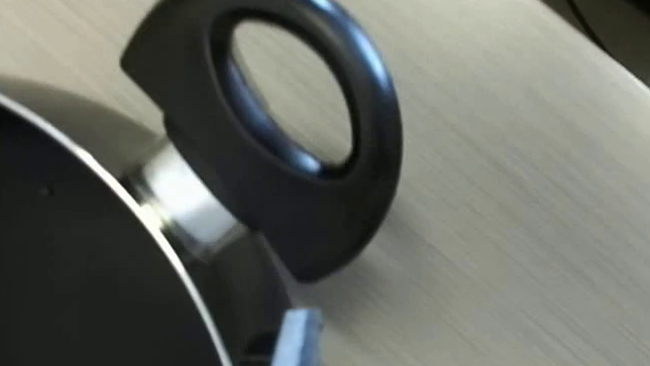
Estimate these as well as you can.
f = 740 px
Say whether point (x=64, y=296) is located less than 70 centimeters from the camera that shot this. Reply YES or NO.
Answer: YES
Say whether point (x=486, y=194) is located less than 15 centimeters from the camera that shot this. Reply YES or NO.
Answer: NO
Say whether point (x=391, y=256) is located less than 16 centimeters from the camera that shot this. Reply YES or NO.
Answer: NO
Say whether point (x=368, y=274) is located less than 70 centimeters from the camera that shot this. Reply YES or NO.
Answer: YES
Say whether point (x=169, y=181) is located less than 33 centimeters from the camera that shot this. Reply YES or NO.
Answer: YES
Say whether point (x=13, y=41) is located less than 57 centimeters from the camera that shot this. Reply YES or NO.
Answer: YES
